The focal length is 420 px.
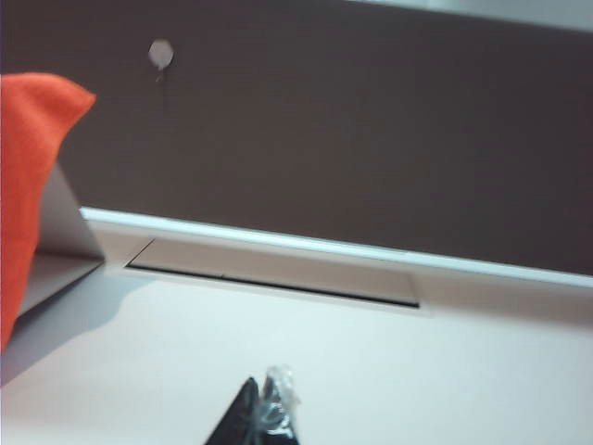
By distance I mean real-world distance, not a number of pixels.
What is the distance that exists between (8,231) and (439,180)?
1.651 ft

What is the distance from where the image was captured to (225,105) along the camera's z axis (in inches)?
22.62

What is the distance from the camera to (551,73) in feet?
1.763

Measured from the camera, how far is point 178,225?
2.109 ft

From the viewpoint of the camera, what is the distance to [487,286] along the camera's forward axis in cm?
60.5

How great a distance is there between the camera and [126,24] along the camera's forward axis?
546 millimetres

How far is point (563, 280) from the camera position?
64.1 centimetres

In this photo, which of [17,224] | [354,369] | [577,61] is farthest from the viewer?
[577,61]

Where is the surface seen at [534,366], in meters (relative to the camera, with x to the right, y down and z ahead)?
(0.241, 0.151, 0.439)

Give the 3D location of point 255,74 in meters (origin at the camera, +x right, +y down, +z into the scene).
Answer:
(-0.062, -0.194, 0.558)

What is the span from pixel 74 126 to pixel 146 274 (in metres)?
0.251

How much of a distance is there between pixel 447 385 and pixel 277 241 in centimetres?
32.5

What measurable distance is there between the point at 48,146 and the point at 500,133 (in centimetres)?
52.5

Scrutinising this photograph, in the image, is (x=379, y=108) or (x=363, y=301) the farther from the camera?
(x=379, y=108)

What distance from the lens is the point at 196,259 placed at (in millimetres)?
572

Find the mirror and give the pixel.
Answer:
(58,242)

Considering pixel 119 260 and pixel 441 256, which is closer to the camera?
pixel 119 260

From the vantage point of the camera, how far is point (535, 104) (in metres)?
0.551
